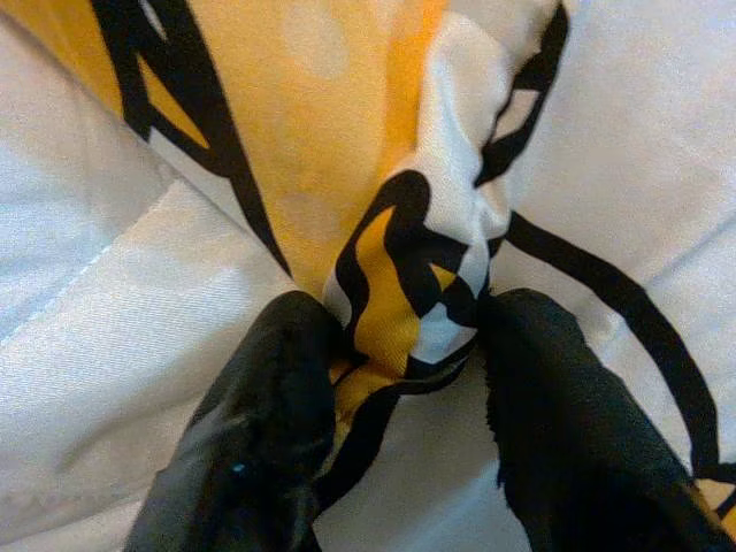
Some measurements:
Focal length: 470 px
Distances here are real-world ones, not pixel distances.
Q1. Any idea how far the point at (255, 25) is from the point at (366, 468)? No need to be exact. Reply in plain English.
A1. approx 3 inches

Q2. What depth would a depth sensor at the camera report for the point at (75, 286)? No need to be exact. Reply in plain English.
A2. It's about 4 inches away.

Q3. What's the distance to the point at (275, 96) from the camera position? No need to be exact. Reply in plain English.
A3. Roughly 3 inches from the viewpoint.

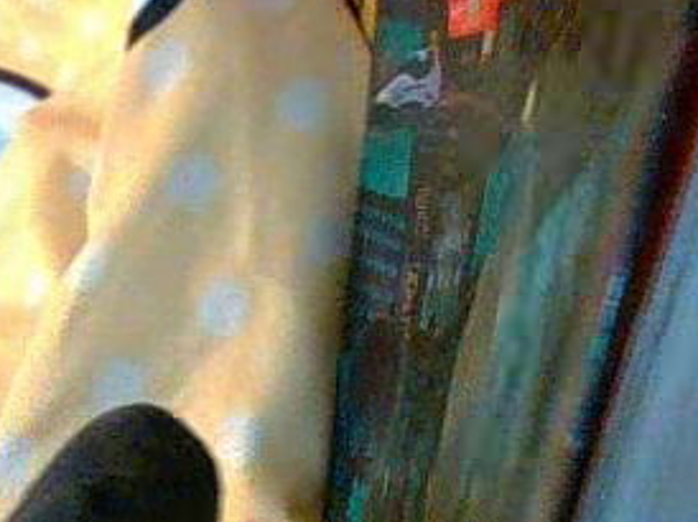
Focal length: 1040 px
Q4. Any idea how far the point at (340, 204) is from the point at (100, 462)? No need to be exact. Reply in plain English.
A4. approx 5 inches

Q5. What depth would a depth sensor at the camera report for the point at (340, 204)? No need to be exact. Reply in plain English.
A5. It's about 8 inches away.

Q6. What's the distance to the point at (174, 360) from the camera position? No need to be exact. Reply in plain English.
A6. Roughly 8 inches from the viewpoint.

